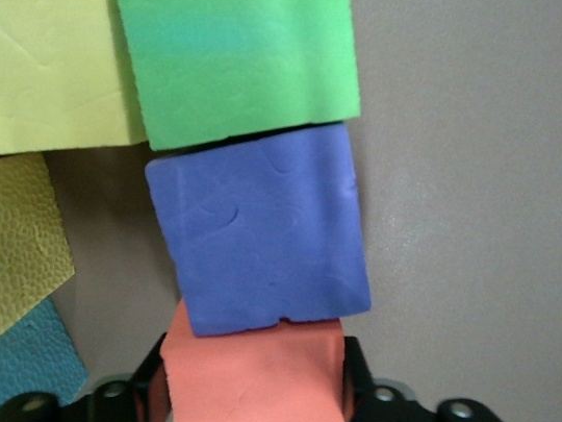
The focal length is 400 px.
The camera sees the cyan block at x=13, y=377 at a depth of sixteen centimetres.
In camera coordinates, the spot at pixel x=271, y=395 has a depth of fourteen centimetres.
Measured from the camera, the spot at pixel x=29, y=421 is ten centimetres away.
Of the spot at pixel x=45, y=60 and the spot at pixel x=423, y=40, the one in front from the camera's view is the spot at pixel x=45, y=60.
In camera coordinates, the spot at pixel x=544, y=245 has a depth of seventeen centimetres.
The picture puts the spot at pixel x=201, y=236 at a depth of twelve centimetres.
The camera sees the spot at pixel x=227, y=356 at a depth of fourteen centimetres.
